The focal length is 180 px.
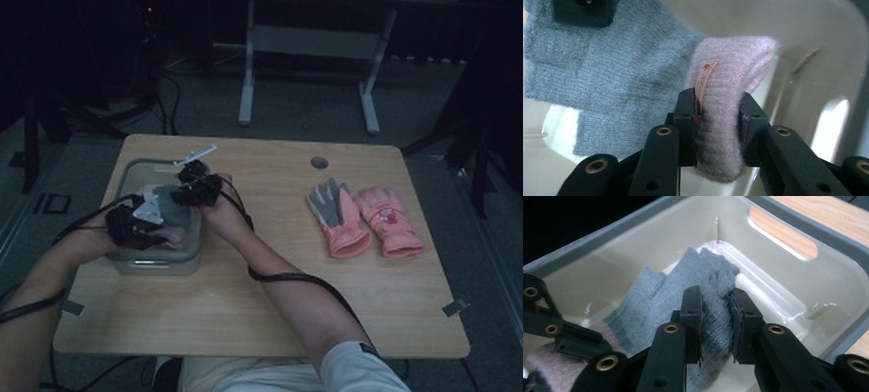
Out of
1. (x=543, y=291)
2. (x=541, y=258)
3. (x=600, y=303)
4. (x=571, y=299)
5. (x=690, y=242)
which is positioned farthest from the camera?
(x=690, y=242)

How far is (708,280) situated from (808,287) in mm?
135

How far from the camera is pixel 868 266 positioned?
0.124m

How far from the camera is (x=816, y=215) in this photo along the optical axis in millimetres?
269

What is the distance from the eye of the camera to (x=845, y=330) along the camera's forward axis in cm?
11.0

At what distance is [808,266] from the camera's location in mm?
166

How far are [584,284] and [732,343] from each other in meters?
0.175

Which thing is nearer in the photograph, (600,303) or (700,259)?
(700,259)

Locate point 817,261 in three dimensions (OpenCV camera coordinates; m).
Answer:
(0.108, -0.028, 0.156)

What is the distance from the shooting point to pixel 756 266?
228mm

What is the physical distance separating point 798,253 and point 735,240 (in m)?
0.086

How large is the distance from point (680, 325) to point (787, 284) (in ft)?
0.574

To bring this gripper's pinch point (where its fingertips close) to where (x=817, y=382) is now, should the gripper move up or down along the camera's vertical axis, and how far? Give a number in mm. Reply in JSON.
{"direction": "down", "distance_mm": 17}

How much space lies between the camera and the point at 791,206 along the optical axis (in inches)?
11.22

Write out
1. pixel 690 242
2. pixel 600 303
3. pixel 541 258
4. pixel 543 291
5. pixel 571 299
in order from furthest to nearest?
1. pixel 690 242
2. pixel 600 303
3. pixel 571 299
4. pixel 541 258
5. pixel 543 291

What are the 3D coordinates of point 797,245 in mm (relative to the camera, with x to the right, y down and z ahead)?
(95, -45, 165)

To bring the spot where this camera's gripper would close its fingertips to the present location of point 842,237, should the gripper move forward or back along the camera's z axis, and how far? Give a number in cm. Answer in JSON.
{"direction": "forward", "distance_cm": 2.0}

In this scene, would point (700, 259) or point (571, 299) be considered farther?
point (571, 299)

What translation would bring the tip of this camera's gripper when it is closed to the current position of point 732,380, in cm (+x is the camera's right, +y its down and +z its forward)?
(2.6, 7.7, 5.8)

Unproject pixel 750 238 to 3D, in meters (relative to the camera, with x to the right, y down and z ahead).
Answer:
(0.065, -0.066, 0.212)

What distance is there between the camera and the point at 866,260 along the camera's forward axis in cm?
12.3

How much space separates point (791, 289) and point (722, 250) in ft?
0.337

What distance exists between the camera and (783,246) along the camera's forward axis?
180 mm

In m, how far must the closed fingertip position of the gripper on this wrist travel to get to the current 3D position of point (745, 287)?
0.120

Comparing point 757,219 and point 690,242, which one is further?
point 690,242

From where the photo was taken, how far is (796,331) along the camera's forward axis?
18.5 centimetres

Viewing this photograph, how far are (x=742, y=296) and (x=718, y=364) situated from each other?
0.035m
